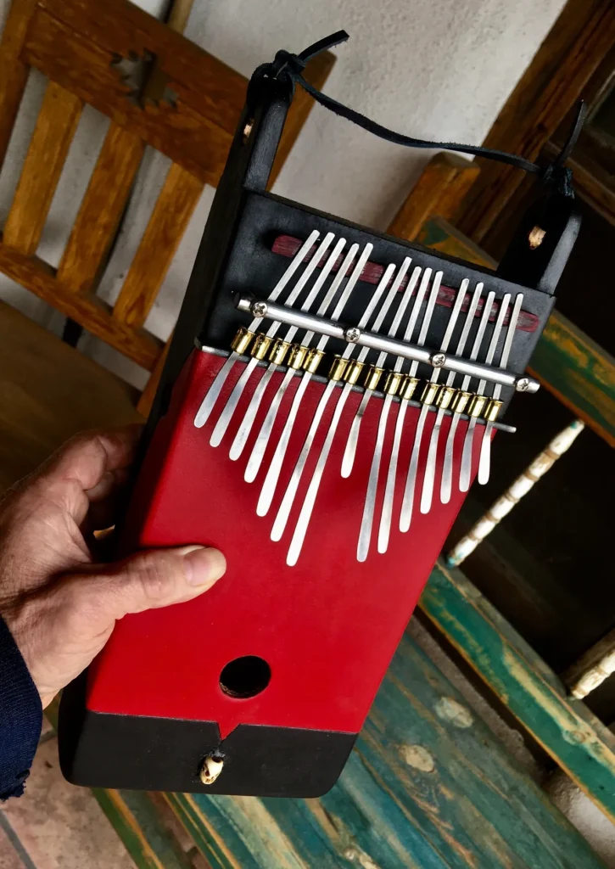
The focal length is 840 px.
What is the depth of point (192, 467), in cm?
33.3
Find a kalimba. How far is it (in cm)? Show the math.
Position in the image: (304, 475)
Edges: (185, 788), (414, 142)
Size in the image = √((414 - 185)² + (788 - 142)²) = 685 px
Physical size ≈ 27.8 cm
Depth = focal length × physical size / size in the image = 840 × 27.8 / 685 = 34.1 cm
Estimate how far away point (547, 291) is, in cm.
33.3
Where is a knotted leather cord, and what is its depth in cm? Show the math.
Position in the image: (294, 77)
Edges: (263, 64), (571, 174)
Size in the image = √((571 - 263)² + (174 - 64)²) = 327 px
Physical size ≈ 12.3 cm
Depth = focal length × physical size / size in the image = 840 × 12.3 / 327 = 31.6 cm
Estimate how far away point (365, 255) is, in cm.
30.9
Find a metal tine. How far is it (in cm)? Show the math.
Position in the image: (332, 428)
Edges: (287, 564), (392, 264)
Size in the image = √((392 - 287)² + (564 - 264)²) = 318 px
Physical size ≈ 12.5 cm
Depth = focal length × physical size / size in the image = 840 × 12.5 / 318 = 33.0 cm
